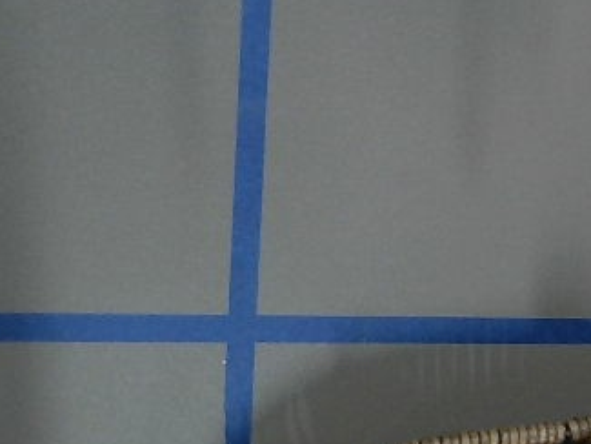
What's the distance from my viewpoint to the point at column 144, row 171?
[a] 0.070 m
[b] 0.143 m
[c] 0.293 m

[c]

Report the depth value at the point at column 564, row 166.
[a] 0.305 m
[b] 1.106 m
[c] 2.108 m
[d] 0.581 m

[a]

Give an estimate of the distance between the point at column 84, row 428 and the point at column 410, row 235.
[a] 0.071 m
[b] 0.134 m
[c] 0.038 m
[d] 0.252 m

[b]

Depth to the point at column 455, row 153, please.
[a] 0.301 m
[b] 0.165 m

[a]

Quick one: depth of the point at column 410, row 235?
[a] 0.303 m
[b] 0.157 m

[a]

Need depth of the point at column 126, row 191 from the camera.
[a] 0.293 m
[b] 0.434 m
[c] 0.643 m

[a]

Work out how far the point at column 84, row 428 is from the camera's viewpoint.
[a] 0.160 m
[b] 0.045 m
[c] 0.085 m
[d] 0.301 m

[d]

